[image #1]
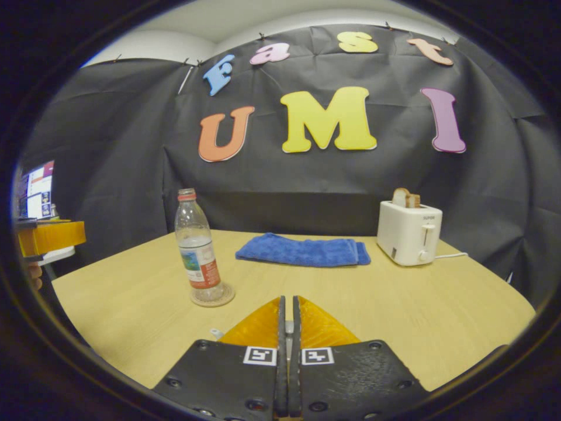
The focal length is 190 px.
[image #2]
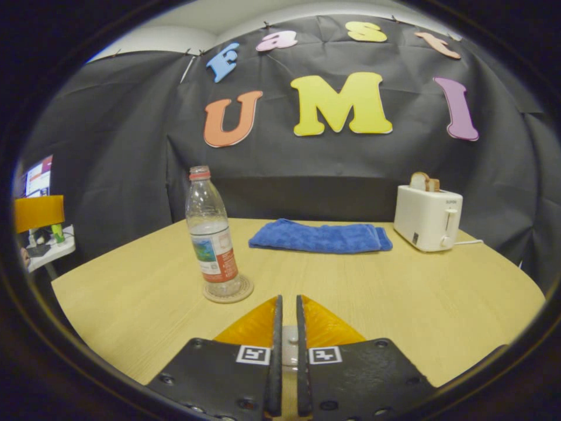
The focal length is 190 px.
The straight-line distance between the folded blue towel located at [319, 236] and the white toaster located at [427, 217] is twenty-nine centimetres.
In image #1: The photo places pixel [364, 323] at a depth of twenty-three centimetres.
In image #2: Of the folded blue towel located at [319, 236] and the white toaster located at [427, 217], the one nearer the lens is the white toaster.
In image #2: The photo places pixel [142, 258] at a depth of forty-two centimetres.
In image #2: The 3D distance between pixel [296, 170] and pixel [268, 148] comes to seventeen centimetres.
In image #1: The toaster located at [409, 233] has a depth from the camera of forty centimetres.
